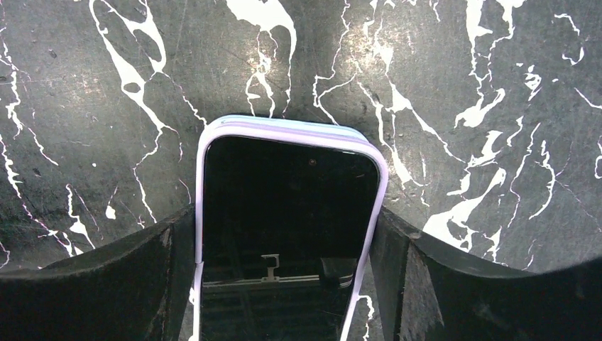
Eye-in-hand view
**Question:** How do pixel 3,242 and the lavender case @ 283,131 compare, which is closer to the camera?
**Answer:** lavender case @ 283,131

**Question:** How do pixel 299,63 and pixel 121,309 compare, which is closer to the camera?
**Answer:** pixel 121,309

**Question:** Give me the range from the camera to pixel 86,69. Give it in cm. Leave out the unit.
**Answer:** 13.0

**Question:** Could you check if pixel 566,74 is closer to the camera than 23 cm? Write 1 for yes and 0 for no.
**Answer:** 1

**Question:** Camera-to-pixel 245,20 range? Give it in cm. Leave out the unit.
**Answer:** 12.3

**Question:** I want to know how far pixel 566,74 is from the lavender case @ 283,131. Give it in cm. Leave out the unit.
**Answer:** 12.2

